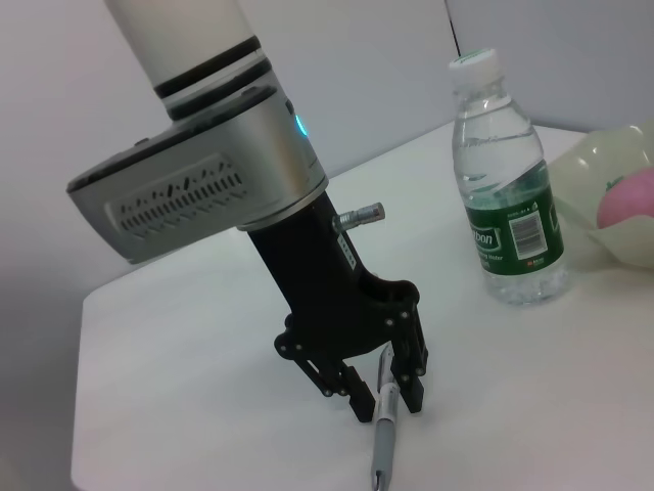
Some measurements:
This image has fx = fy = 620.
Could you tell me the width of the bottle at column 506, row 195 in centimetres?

5.9

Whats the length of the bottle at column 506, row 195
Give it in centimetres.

17.9

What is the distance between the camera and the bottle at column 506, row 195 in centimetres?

40.3

